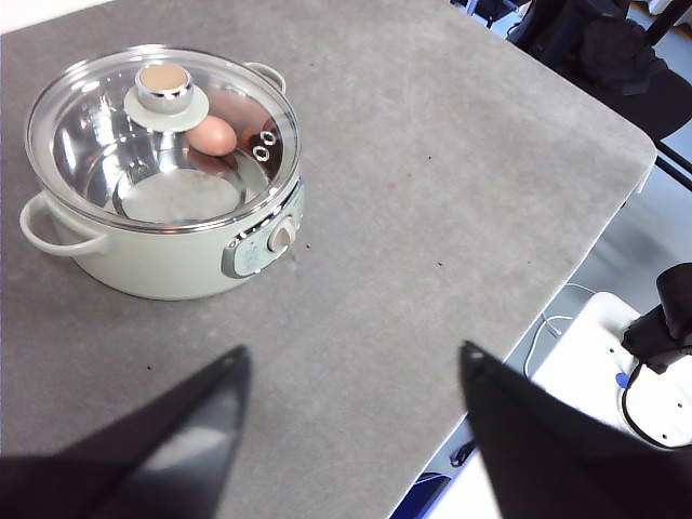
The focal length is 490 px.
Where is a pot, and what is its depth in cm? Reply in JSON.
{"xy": [162, 253], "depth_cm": 41.9}
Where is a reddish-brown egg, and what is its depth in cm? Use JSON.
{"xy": [211, 135], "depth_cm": 52.8}
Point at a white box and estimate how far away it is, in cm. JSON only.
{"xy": [621, 368], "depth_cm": 57.8}
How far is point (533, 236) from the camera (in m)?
0.661
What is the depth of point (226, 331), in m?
0.507
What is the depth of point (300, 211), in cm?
51.0
